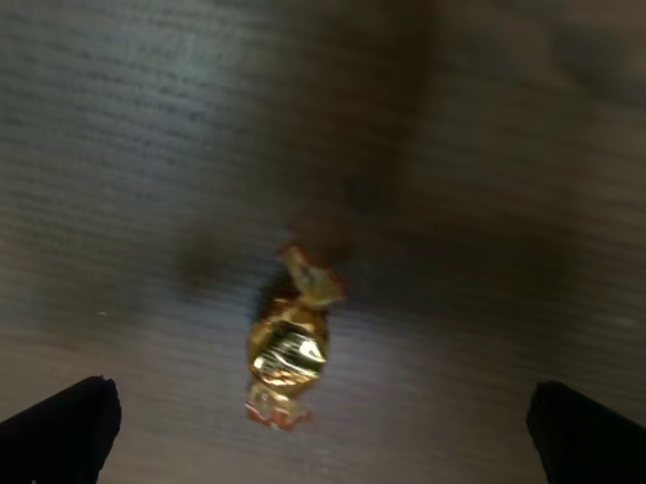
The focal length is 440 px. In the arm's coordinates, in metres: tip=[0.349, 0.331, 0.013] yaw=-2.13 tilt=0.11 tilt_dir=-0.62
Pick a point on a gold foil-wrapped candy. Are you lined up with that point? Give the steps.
Gold foil-wrapped candy: pixel (287, 342)
Where the gripper would land: (330, 343)
Error right in the picture ≈ -0.010 m
Error up in the picture ≈ 0.002 m
Picture right, in the arm's axes = (cos(yaw), sin(yaw)) = (cos(-2.13), sin(-2.13)) = (-0.531, -0.848)
Picture up, in the arm's axes = (-sin(yaw), cos(yaw)) = (0.848, -0.531)
Move = error right × picture right + error up × picture up = -0.010 × (-0.531, -0.848) + 0.002 × (0.848, -0.531) = (0.007, 0.007) m
New position = tip + move = (0.349, 0.331) + (0.007, 0.007) = (0.356, 0.338) m
Length of the move = √(0.007² + 0.007²) = 0.010 m
Lined up (within 0.02 m)? 0.010 < 0.02, so yes
